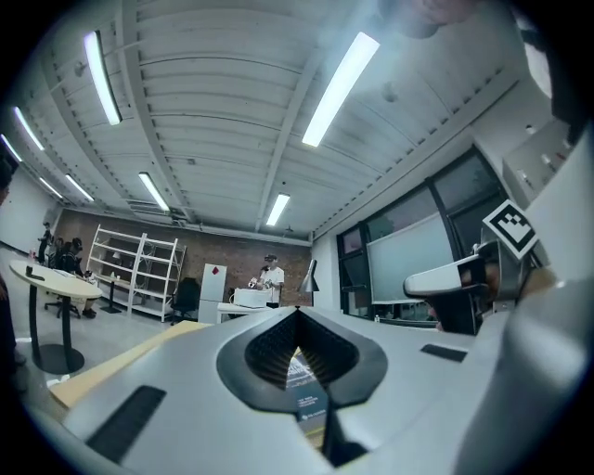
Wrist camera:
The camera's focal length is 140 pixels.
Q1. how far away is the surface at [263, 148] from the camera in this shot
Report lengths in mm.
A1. Roughly 1807 millimetres.

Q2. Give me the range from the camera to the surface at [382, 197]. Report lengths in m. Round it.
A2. I'd say 2.33 metres.

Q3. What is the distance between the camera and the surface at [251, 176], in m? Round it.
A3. Approximately 2.34 metres.

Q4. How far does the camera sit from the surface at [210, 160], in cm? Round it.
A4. I'd say 194 centimetres.

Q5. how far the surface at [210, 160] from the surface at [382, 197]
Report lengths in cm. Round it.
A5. roughly 311 centimetres

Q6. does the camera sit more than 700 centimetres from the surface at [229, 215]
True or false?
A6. False

